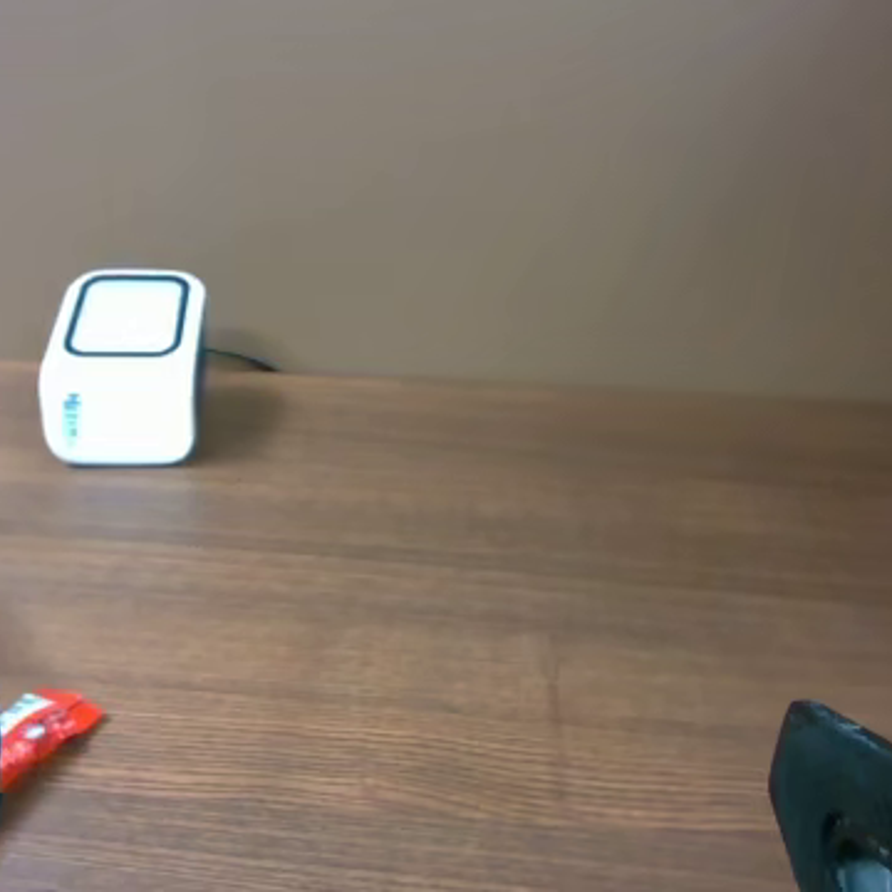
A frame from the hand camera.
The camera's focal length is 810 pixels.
In a depth map from this camera where larger values mean farther, would the thin red packet located at column 50, row 717 have a larger value than the white scanner?
Answer: no
Moving sideways at a steady speed, the thin red packet located at column 50, row 717 would exit the picture slowest by heading which way, left or right?
Answer: right
After the wrist spins the camera 360 degrees about its viewing axis, where does the thin red packet located at column 50, row 717 appear, left or right?
Answer: left
Suppose the white scanner and the thin red packet located at column 50, row 717 traded spots. Would the white scanner then be farther from the camera than the thin red packet located at column 50, row 717?
Answer: no
Does the white scanner appear somewhere other than left of the photo's centre?
Answer: no
